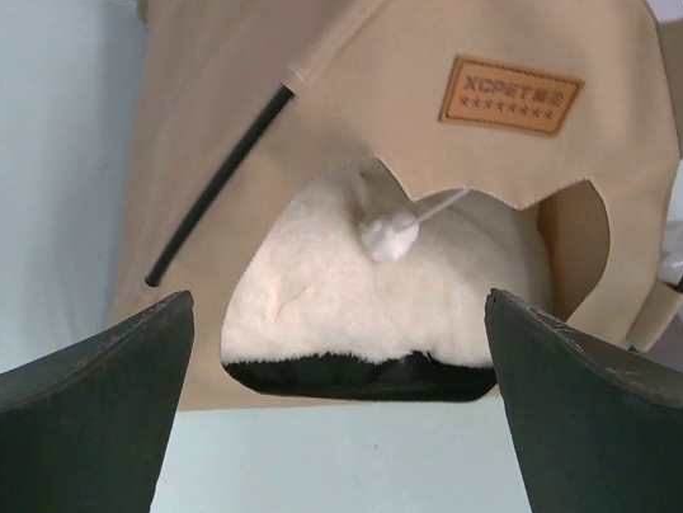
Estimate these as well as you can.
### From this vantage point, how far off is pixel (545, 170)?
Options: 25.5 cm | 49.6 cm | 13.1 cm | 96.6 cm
25.5 cm

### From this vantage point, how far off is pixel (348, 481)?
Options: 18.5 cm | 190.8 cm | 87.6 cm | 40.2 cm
40.2 cm

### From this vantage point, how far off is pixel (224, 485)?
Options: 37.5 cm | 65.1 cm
37.5 cm

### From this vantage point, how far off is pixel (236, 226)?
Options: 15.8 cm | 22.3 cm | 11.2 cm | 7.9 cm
22.3 cm

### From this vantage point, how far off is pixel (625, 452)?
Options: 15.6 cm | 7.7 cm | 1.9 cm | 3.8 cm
7.7 cm

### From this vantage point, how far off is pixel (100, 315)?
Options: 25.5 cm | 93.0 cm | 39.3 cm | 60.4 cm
39.3 cm

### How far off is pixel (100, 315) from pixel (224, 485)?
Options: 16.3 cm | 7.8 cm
16.3 cm

